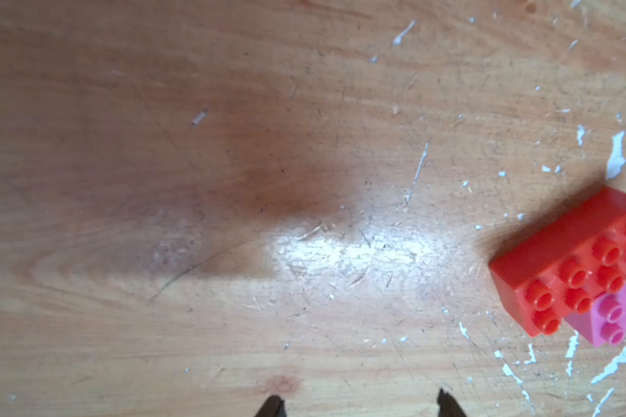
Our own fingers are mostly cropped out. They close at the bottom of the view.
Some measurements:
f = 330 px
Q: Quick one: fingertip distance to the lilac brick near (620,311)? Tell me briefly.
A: Approximately 13.1cm.
